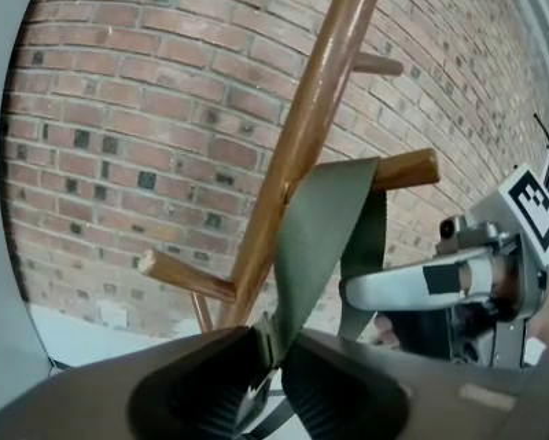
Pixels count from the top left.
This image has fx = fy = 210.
Seen from the camera, pixel (409, 178) lies at a depth of 10 cm.
Seen from the camera, pixel (194, 102) lies at a depth of 39 cm.
Seen from the camera, pixel (430, 180) lies at a depth of 9 cm.
Seen from the camera, pixel (168, 228) lies at a depth of 49 cm.
Seen from the camera, pixel (335, 62) lies at a depth of 12 cm.
